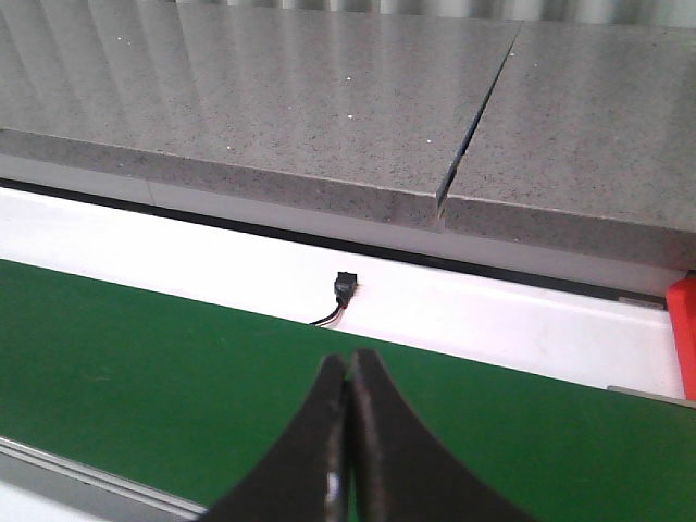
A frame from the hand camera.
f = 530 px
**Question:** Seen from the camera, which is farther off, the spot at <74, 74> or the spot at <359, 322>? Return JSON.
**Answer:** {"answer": "spot at <74, 74>"}

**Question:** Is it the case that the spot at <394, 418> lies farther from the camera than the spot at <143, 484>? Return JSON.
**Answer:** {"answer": false}

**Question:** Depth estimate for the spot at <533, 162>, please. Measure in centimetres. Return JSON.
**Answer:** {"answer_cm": 54.0}

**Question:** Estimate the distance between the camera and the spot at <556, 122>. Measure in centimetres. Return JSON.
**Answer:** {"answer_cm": 61.1}

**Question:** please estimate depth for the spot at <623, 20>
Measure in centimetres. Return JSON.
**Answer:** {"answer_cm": 89.8}

